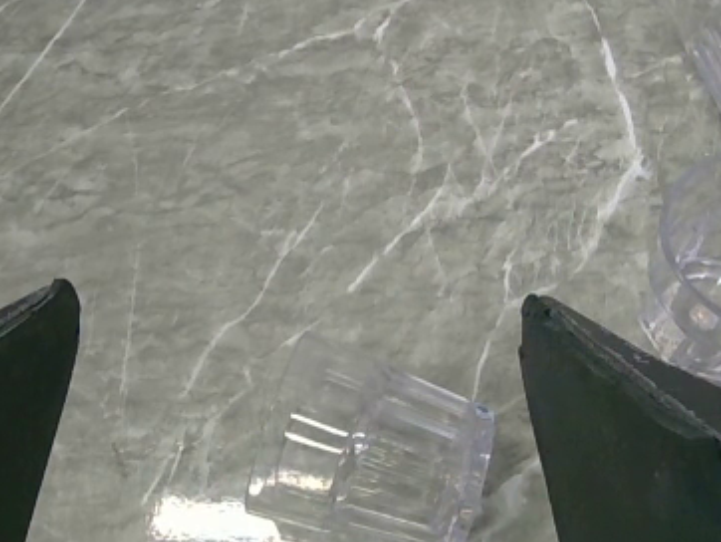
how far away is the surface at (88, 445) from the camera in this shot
about 40.1 cm
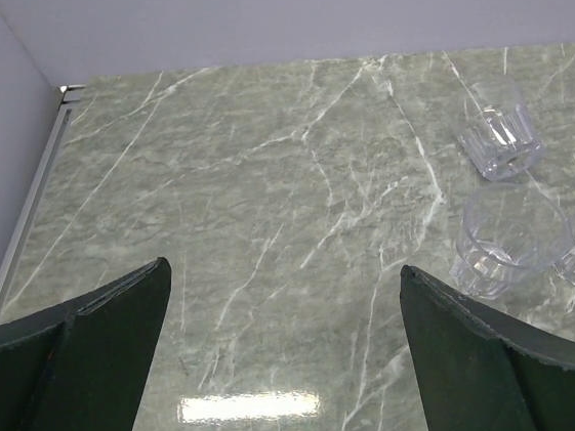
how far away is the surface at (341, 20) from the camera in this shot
about 55.2 cm
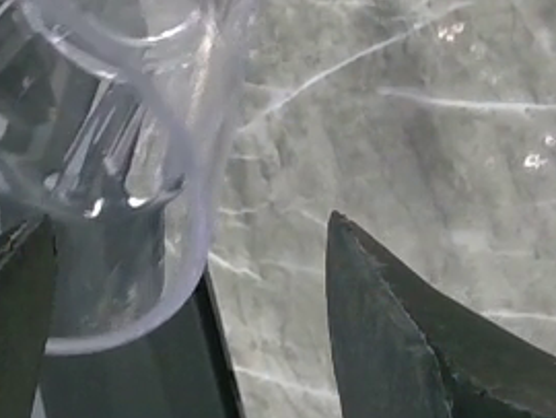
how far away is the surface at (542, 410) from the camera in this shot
about 6.5 cm
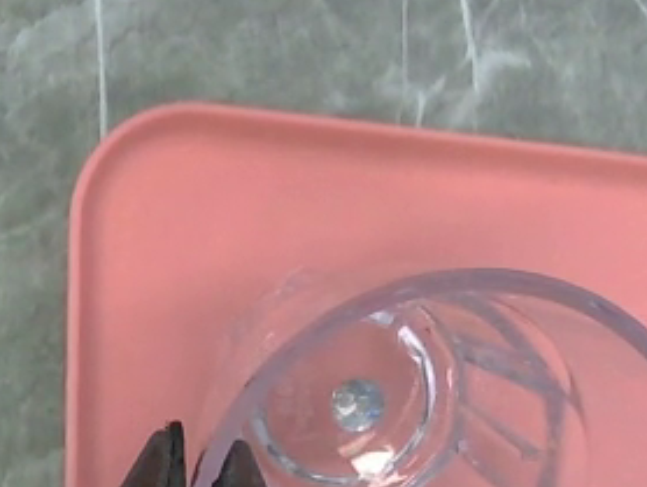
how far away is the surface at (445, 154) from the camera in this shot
about 28.0 cm
